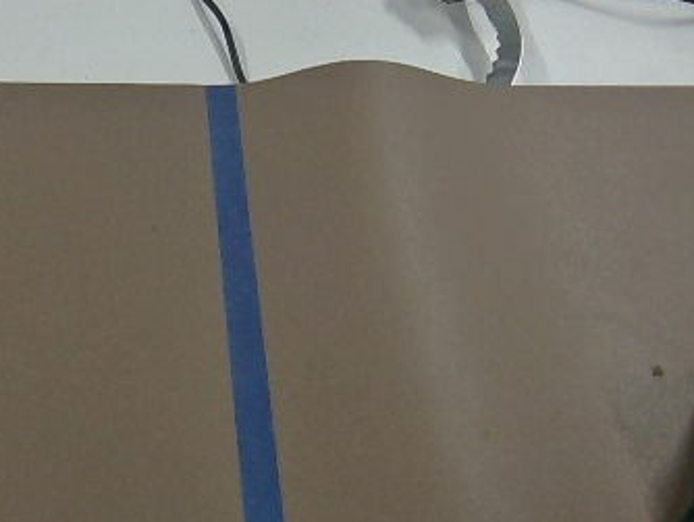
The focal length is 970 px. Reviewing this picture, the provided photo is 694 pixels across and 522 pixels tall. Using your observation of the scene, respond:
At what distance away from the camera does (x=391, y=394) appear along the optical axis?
26.8cm

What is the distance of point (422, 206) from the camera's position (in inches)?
12.12

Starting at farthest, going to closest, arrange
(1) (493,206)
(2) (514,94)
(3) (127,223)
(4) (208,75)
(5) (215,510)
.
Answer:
(4) (208,75) → (2) (514,94) → (1) (493,206) → (3) (127,223) → (5) (215,510)

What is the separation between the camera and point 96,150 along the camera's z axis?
0.30 meters

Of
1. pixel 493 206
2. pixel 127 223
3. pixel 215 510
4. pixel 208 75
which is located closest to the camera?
pixel 215 510

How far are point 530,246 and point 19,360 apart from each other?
157 millimetres

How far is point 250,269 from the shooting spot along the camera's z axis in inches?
11.20

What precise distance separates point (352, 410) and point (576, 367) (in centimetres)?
6.9

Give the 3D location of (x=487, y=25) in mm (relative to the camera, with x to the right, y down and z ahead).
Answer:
(75, -126, 527)

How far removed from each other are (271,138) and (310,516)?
0.13 metres

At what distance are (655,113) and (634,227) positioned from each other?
0.181 feet

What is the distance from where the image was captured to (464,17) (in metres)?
0.53

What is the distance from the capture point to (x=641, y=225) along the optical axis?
1.051 ft

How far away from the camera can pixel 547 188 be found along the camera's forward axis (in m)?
0.32

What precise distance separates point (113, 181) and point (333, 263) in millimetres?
72

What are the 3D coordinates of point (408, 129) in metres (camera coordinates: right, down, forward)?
(0.020, -0.043, 0.323)

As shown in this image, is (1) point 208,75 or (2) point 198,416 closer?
(2) point 198,416

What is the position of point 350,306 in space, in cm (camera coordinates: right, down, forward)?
(0.1, 1.3, 28.2)

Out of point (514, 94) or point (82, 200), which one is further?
point (514, 94)

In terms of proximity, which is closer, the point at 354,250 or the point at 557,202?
the point at 354,250

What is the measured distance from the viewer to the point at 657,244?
1.039 feet

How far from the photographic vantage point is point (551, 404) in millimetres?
276

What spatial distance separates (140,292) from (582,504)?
0.443 feet
